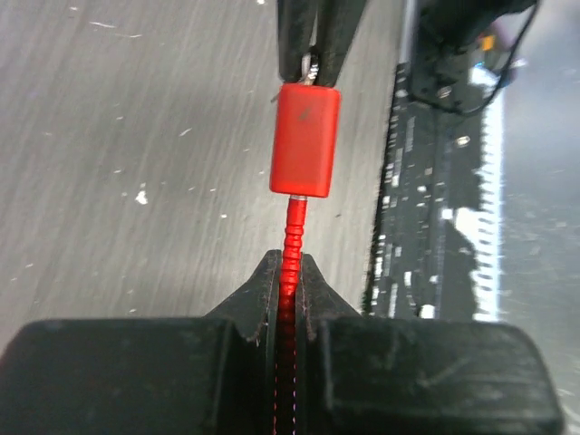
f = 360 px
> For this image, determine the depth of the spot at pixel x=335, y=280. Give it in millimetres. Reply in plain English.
Relative to the camera, the spot at pixel x=335, y=280 sits at a depth of 295 millimetres.
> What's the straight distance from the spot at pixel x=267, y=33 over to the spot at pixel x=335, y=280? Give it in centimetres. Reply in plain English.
The spot at pixel x=267, y=33 and the spot at pixel x=335, y=280 are 23.7 centimetres apart.
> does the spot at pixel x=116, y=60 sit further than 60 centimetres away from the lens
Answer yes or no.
no
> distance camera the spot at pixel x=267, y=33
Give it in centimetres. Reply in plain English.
Measured from the camera, the spot at pixel x=267, y=33 is 33.4 centimetres away.
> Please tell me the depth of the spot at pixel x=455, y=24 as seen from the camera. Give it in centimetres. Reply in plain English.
The depth of the spot at pixel x=455, y=24 is 35.1 centimetres.
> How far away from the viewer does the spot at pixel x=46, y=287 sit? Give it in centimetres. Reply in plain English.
The range from the camera to the spot at pixel x=46, y=287 is 23.8 centimetres.
